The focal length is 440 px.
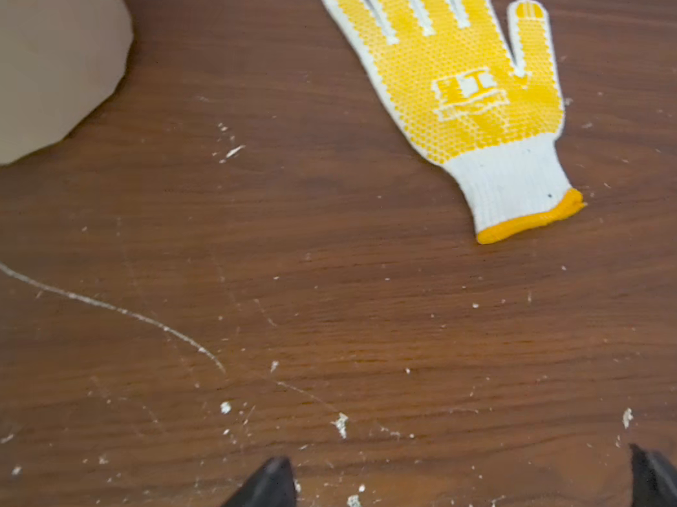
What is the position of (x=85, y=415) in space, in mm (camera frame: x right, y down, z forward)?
(-113, 70, 243)

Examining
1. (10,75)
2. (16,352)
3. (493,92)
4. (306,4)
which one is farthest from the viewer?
(306,4)

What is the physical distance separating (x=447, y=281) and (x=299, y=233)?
0.089 m

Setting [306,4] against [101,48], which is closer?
[101,48]

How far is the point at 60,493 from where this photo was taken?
0.236 metres

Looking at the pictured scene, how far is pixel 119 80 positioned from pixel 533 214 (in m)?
0.250

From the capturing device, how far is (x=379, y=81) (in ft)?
0.918

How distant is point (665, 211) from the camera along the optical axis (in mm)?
258

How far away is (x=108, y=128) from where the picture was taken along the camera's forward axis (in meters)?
0.280

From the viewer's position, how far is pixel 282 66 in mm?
290

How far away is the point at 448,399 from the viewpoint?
0.775 ft

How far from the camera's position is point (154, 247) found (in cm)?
26.2

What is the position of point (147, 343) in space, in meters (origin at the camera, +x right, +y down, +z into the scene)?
(-0.090, 0.041, 0.250)

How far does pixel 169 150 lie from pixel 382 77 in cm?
13.1

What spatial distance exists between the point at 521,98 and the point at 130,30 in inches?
9.46

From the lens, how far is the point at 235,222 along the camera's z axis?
265 mm

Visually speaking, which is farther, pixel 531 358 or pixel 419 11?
pixel 419 11

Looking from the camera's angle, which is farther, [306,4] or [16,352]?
[306,4]

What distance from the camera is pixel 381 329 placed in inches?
9.72

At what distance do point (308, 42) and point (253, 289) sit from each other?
0.506 feet

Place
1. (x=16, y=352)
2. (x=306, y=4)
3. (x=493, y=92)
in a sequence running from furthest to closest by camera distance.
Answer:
(x=306, y=4) → (x=493, y=92) → (x=16, y=352)

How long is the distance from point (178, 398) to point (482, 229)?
0.589 ft

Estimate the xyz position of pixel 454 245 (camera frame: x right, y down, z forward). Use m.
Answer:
(0.072, -0.005, 0.257)
